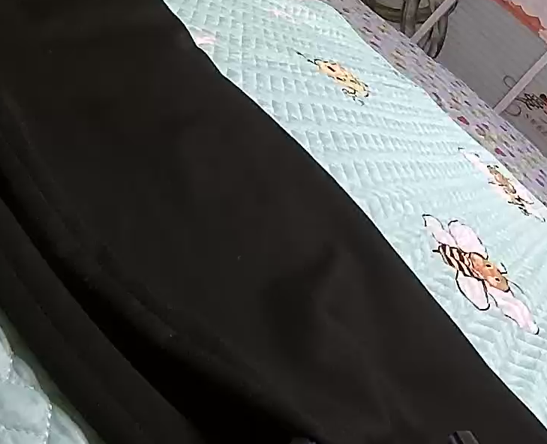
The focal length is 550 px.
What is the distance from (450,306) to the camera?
0.357 metres

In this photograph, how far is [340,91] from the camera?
63.3 cm

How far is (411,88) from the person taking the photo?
3.177 ft

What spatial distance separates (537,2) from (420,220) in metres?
2.497

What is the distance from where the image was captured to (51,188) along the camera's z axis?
20.0 centimetres

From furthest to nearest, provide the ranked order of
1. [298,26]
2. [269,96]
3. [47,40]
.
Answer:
1. [298,26]
2. [269,96]
3. [47,40]

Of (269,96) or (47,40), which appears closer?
(47,40)

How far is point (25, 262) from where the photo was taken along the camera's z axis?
175mm

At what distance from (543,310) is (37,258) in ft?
1.435

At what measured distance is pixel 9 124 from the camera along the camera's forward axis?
212 mm

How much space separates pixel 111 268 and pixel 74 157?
7.3cm

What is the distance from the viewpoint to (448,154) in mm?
730

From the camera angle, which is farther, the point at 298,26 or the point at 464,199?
the point at 298,26

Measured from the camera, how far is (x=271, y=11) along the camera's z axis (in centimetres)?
79.1

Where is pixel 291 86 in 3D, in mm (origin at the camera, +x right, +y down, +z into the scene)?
(14, -133, 541)

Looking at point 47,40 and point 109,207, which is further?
point 47,40

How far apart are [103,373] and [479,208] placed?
54.2cm

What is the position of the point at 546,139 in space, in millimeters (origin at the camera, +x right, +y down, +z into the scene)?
(1276, -429, 2439)

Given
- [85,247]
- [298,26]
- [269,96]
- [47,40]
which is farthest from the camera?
[298,26]

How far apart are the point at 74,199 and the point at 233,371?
98mm

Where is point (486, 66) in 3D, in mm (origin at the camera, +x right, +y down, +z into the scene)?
(1012, -801, 2565)

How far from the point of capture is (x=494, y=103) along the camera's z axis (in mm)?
2548

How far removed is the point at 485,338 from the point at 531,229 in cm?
39.7
